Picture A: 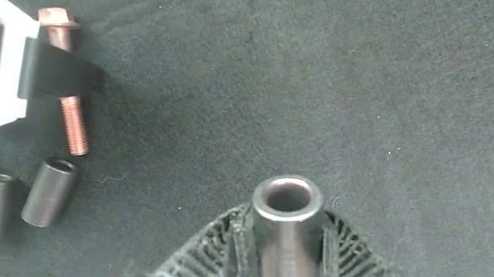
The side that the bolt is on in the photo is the left.
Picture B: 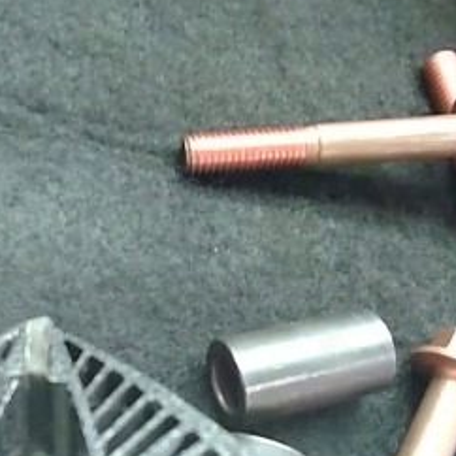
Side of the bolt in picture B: right.
